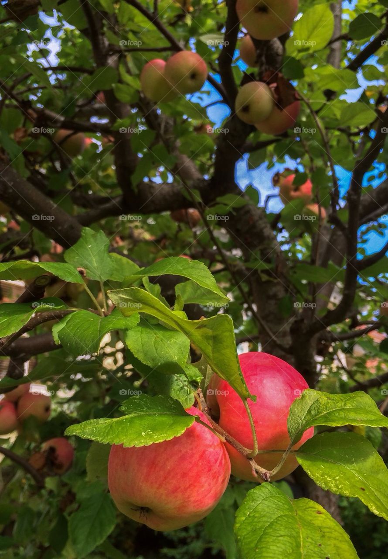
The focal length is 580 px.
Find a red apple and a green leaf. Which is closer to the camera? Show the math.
Red apple: at (263, 411), depth ≈ 34.1 cm
Green leaf: at (195, 331), depth ≈ 29.2 cm
Comparison: 29.2 < 34.1
Answer: green leaf
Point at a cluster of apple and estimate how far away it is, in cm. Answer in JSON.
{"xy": [206, 475], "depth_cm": 31.4}
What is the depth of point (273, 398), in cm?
34.6
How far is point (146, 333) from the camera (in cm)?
30.4
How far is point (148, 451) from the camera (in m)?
0.314
